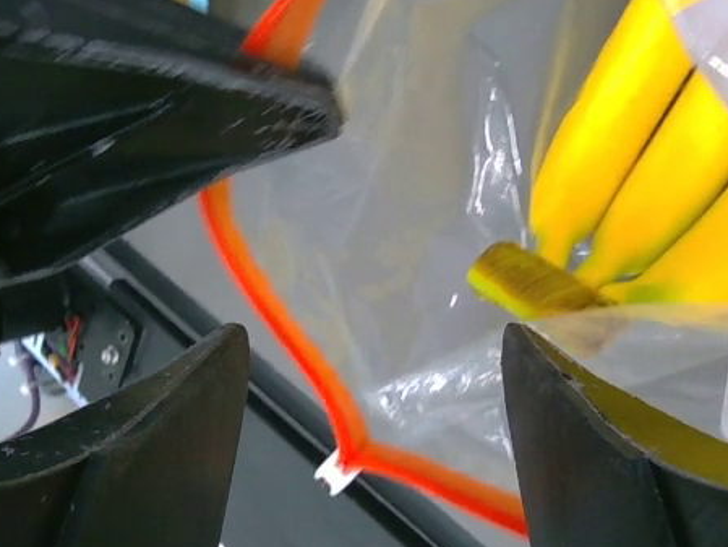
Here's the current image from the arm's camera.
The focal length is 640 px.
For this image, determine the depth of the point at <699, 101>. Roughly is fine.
Depth: 24 centimetres.

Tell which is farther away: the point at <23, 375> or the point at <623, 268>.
The point at <23, 375> is more distant.

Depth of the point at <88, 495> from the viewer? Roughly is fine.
Estimated at 7 centimetres.

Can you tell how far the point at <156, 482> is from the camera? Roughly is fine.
Looks like 9 centimetres.

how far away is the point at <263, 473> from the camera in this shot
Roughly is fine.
Close to 46 centimetres.

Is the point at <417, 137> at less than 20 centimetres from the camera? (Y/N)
N

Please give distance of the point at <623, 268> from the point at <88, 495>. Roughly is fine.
Somewhere around 24 centimetres.

